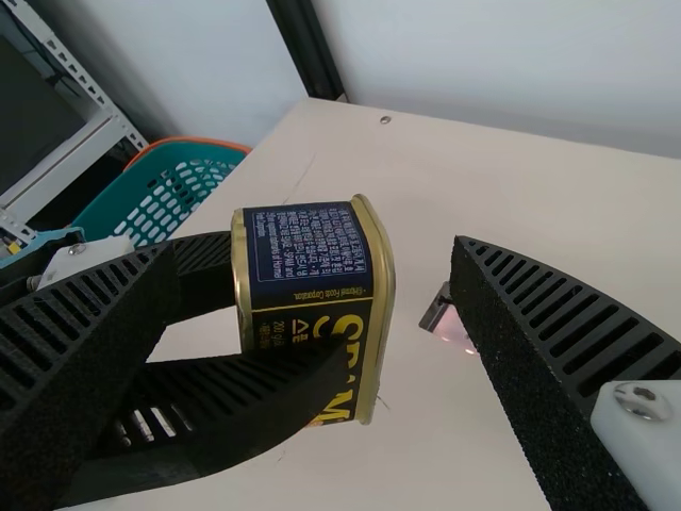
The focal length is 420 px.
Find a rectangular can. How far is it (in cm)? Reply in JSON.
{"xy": [313, 266], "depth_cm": 13.3}
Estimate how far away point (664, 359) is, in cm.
6.9
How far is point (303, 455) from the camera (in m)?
0.340
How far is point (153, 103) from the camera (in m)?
1.157
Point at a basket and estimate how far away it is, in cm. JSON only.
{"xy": [176, 172], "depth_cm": 83.7}
